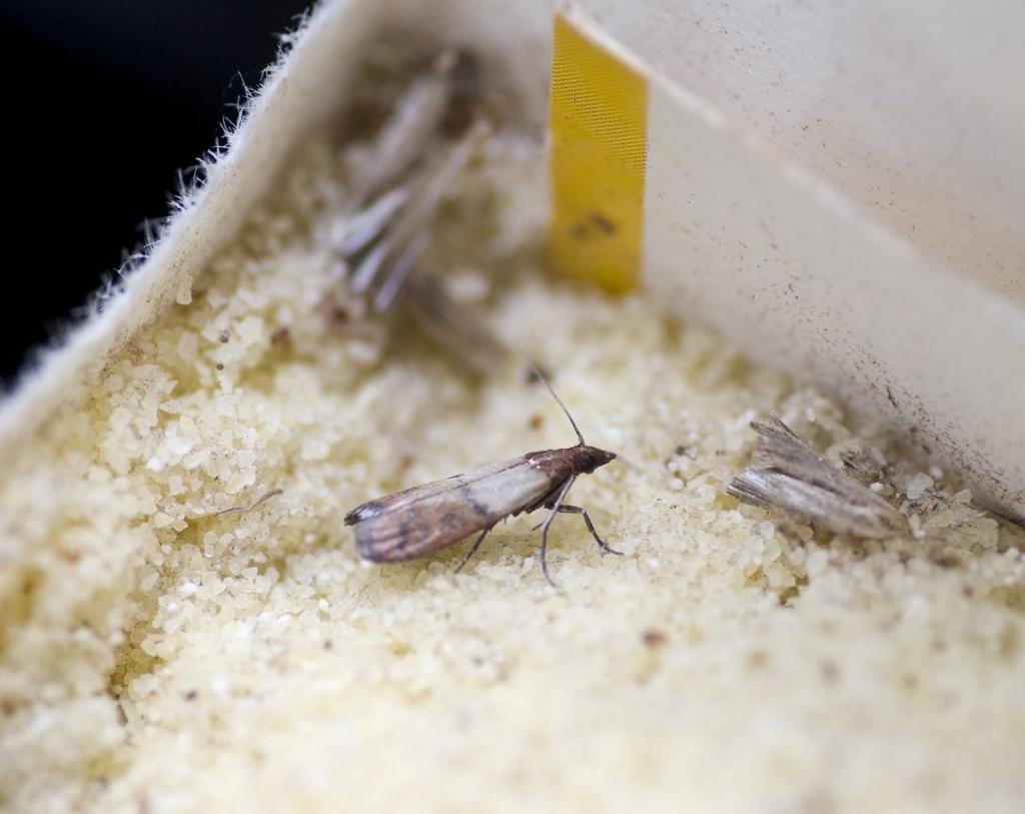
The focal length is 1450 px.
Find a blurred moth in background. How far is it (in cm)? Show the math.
Position in the image: (414, 205)
Edges: (408, 318), (441, 51)
Size in the image = √((441 - 408)² + (318 - 51)²) = 269 px
True size ≈ 1.0 cm
Distance from the camera = focal length · true size / size in the image = 1450 · 1.0 / 269 = 5.4 cm
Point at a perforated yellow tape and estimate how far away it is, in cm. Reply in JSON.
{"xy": [597, 159], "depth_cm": 4.9}
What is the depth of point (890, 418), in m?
0.046
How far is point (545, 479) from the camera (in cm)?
4.7
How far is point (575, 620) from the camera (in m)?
0.042
